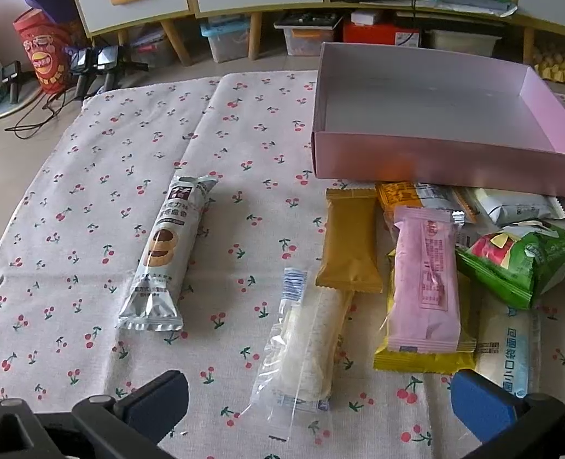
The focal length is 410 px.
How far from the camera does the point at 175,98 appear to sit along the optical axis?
0.475 m

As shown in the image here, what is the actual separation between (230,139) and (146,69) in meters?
1.074

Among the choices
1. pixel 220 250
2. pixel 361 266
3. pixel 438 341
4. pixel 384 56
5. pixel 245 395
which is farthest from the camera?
pixel 384 56

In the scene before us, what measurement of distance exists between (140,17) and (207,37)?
0.746 ft

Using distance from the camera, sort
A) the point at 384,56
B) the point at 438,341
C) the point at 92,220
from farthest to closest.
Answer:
the point at 384,56 → the point at 92,220 → the point at 438,341

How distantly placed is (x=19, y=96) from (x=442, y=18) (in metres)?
1.570

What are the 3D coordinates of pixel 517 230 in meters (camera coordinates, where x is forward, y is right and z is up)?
(0.225, 0.146, 0.003)

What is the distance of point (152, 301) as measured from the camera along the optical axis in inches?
10.33

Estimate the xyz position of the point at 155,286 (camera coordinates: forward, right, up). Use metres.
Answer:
(0.264, -0.086, -0.037)

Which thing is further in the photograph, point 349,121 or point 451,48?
point 451,48

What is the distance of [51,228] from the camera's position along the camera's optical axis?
1.158ft

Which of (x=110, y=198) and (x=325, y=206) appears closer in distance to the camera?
(x=325, y=206)

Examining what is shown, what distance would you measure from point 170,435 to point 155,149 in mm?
289

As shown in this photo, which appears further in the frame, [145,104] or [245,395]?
[145,104]

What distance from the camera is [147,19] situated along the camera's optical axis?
110.1 centimetres

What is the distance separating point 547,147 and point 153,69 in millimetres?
1267

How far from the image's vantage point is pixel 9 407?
0.076 metres

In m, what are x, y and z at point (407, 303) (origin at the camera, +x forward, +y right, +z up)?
(0.212, 0.068, -0.040)

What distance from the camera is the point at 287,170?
1.172 ft

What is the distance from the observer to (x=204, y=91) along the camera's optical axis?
1.555 feet

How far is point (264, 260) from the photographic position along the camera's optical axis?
29.5 cm

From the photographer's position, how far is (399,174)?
316 millimetres

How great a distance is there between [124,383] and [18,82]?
64.04 inches
